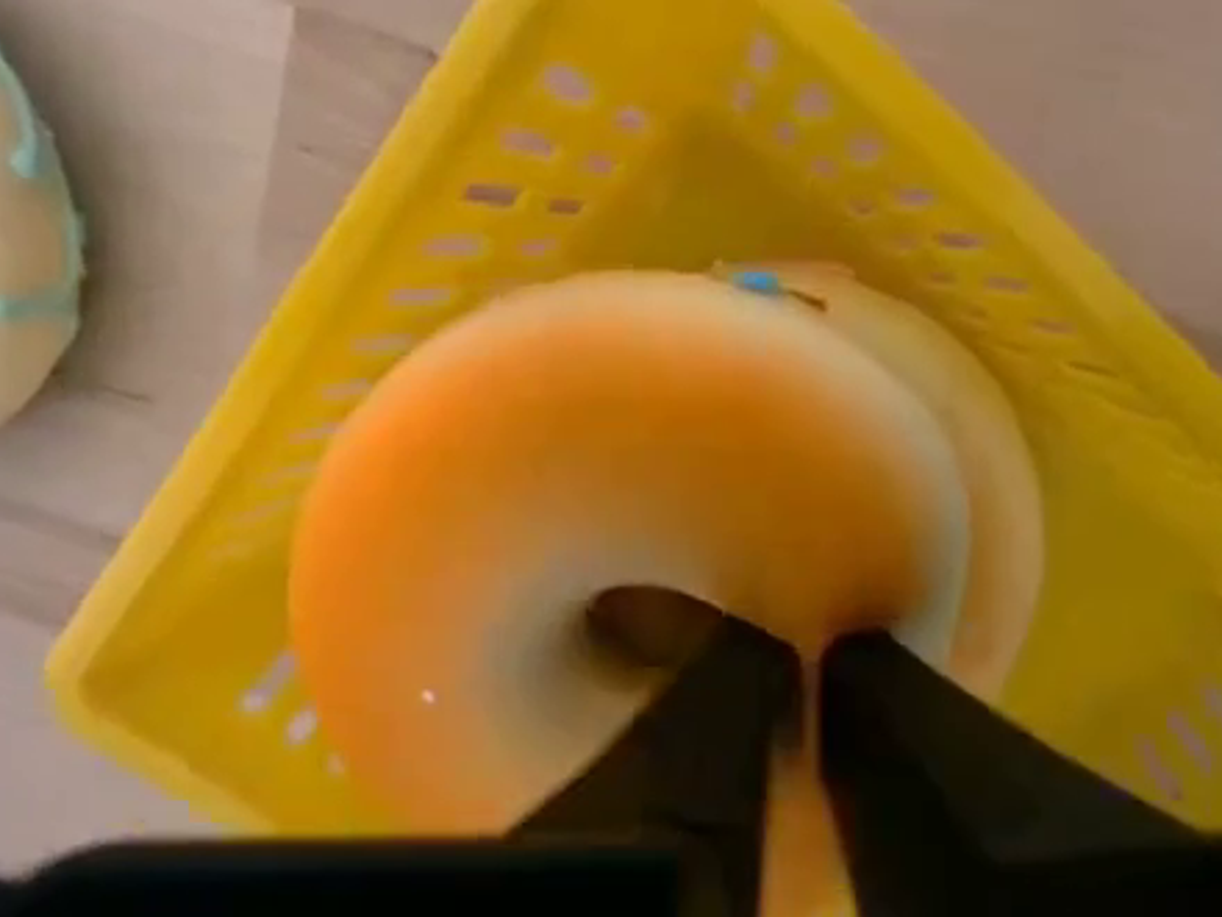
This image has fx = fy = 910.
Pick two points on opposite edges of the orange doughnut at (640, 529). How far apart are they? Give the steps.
Real size ~ 9.3 cm
Edge pixels: (293, 622), (1009, 419)
Size in pixels = sqrt((1009 - 293)**2 + (622 - 419)**2) = 744 px
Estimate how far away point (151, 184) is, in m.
0.140
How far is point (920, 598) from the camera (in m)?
0.096
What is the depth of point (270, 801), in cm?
10.9
